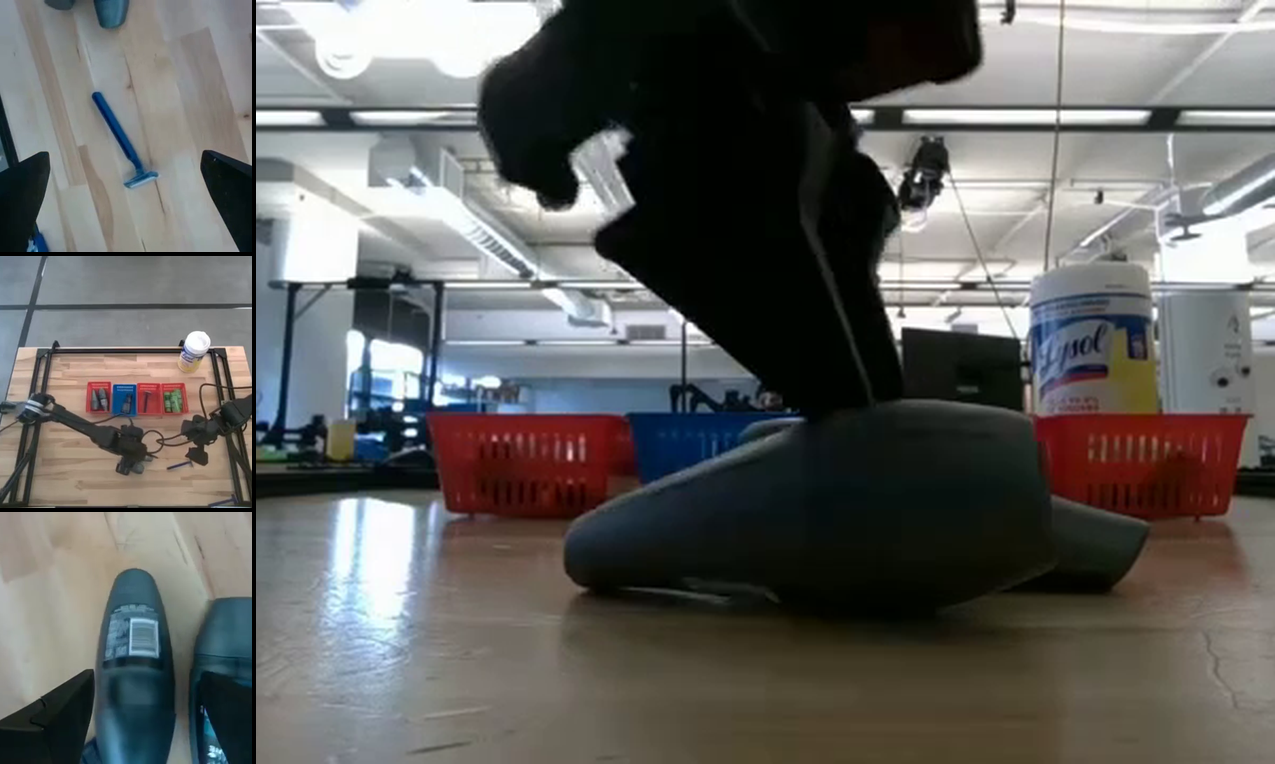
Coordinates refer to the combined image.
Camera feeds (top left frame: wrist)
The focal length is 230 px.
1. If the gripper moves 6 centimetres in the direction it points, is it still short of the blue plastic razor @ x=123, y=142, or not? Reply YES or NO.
YES
